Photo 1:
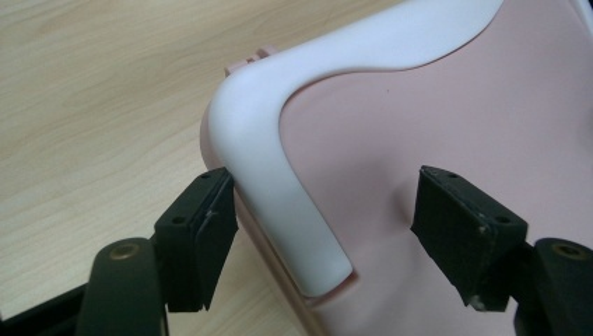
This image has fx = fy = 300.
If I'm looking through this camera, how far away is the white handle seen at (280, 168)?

Approximately 106 millimeters

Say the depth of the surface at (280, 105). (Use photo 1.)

Approximately 110 millimeters

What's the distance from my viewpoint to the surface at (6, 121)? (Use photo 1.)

Approximately 214 millimeters

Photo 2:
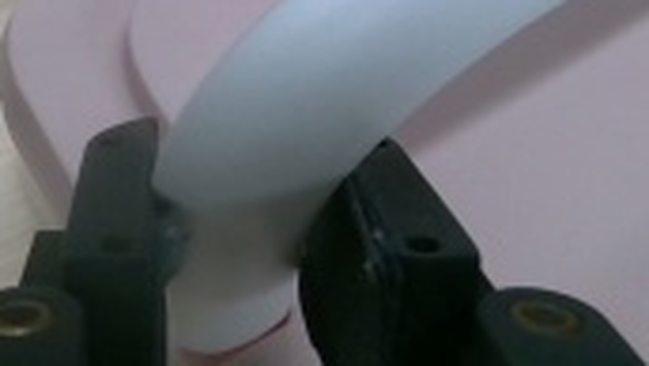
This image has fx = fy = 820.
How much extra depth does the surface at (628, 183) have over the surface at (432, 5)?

Approximately 73 millimeters

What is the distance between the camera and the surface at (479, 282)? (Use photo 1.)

Approximately 70 millimeters

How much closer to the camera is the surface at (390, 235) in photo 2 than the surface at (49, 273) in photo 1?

121 millimeters

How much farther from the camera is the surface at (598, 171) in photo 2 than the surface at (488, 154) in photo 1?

38 millimeters

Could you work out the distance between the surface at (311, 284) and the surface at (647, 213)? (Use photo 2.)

Approximately 78 millimeters

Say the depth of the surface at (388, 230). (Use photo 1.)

Approximately 96 millimeters

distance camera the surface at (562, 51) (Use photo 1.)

Approximately 151 millimeters

